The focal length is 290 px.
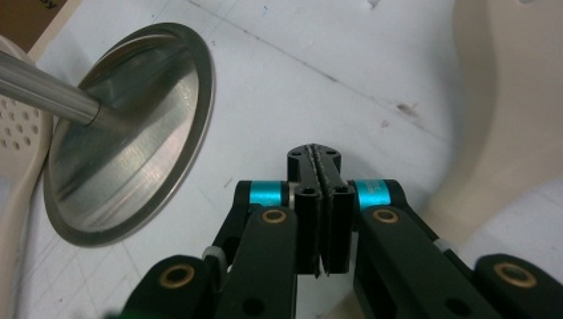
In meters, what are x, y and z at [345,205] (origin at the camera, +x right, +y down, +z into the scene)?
(0.015, 0.011, 0.068)

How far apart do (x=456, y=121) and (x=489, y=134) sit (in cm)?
1.7

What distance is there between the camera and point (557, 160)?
0.241 ft

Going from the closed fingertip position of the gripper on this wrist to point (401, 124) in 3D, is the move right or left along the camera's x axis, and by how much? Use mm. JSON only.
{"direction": "right", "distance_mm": 35}

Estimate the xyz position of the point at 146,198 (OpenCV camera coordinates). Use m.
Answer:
(-0.068, 0.020, 0.145)

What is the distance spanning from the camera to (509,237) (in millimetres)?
81

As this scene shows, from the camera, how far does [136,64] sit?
17.7cm

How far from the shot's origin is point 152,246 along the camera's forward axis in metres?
0.138

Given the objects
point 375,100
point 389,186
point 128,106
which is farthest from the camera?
point 128,106

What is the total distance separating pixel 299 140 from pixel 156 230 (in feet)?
0.272

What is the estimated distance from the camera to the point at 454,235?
0.083 metres

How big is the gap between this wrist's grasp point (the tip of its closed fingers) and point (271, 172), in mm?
16

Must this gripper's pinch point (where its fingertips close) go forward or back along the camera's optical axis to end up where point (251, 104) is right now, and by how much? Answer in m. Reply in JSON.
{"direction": "forward", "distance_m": 0.026}

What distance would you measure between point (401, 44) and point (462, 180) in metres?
0.060

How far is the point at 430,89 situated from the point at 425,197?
0.039 m

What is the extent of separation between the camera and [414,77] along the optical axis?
10.7cm

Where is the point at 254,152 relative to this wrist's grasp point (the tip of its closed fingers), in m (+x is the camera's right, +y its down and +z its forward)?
(-0.021, -0.010, 0.017)

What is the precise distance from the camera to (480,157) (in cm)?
8.2

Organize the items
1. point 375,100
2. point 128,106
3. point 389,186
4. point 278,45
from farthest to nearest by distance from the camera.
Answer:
point 128,106 → point 278,45 → point 375,100 → point 389,186

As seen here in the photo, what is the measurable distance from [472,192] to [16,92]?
189mm

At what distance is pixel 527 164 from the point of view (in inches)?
3.00

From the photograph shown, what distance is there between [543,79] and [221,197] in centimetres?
11.6

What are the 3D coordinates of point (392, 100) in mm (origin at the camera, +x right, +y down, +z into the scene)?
(42, -22, 109)

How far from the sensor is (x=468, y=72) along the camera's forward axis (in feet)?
0.286

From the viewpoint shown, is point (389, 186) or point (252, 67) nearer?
point (389, 186)

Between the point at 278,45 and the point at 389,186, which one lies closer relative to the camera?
the point at 389,186
